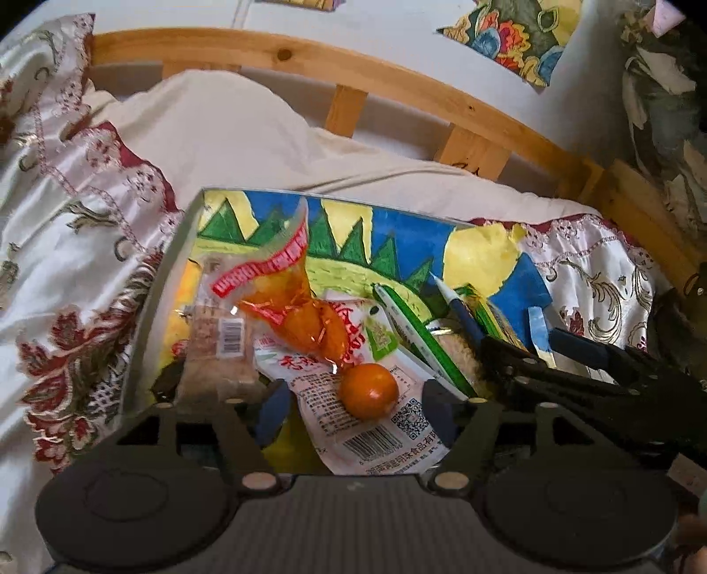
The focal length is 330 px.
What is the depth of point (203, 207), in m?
0.285
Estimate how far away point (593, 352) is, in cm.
18.6
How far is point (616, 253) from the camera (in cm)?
35.3
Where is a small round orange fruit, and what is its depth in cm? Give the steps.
Pixel: (369, 393)
Edges: (338, 393), (398, 389)
Apparent size = √((398 - 338)² + (393 - 389)²) = 60 px
Physical size ≈ 3.4 cm
Depth = focal length × physical size / apparent size = 330 × 3.4 / 60 = 18.7 cm
